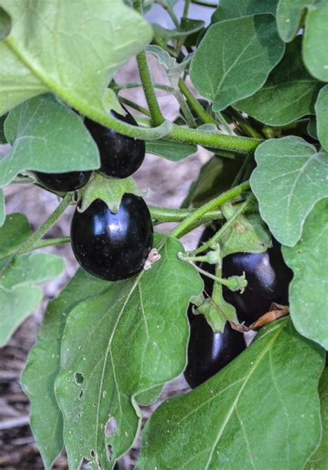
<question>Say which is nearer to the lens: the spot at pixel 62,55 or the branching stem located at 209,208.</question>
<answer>the spot at pixel 62,55</answer>
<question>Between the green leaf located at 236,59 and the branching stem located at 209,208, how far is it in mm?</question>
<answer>152mm</answer>
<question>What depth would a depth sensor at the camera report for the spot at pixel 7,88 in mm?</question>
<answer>826mm</answer>
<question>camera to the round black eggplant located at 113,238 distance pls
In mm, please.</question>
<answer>930mm</answer>
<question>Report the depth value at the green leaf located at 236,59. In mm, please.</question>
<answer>1013mm</answer>
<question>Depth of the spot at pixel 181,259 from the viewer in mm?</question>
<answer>947mm</answer>
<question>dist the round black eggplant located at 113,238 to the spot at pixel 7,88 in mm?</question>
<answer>178mm</answer>
